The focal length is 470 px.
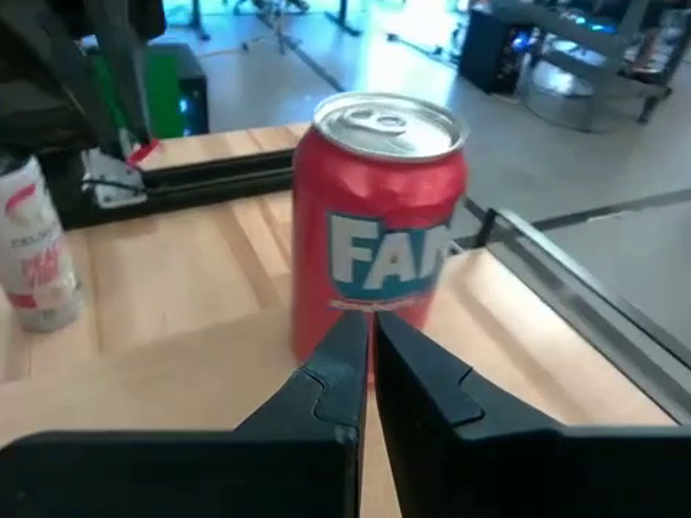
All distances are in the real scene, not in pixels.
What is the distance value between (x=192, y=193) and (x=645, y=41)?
144.27 inches

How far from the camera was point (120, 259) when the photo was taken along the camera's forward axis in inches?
19.15

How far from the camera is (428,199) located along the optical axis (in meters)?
0.154

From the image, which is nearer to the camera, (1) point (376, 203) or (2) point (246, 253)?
(1) point (376, 203)

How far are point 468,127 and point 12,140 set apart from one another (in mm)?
2792

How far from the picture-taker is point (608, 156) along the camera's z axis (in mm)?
2719

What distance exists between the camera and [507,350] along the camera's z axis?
252 mm

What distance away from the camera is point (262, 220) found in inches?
22.22

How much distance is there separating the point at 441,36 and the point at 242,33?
1761 mm

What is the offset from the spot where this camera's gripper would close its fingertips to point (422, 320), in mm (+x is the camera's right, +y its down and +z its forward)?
(25, 8, 92)

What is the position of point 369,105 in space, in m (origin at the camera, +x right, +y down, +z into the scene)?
(0.009, -0.057, 0.173)

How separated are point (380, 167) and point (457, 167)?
2.8 centimetres

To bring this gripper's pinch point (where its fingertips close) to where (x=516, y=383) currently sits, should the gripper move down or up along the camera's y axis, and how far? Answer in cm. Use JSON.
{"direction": "down", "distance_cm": 4.4}

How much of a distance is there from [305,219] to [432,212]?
0.147 feet

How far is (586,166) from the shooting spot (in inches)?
102.59

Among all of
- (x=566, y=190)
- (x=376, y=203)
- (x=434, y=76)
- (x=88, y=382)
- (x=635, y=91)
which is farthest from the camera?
(x=434, y=76)

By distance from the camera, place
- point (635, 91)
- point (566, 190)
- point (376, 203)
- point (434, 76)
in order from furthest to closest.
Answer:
point (434, 76)
point (635, 91)
point (566, 190)
point (376, 203)

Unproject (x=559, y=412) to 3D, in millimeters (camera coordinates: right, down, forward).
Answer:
(102, 73, 225)

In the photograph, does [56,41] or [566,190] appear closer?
[56,41]

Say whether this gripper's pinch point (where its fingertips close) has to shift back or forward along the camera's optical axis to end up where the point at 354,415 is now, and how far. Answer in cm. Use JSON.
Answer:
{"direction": "back", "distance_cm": 4.7}

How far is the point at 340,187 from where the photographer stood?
152mm

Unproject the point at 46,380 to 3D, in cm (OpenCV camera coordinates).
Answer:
(-13.6, 5.5, 21.0)

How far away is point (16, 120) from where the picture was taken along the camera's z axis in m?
0.426

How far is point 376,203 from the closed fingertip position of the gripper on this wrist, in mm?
55

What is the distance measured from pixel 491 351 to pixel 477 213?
1.986 metres

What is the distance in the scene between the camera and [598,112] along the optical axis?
3.212m
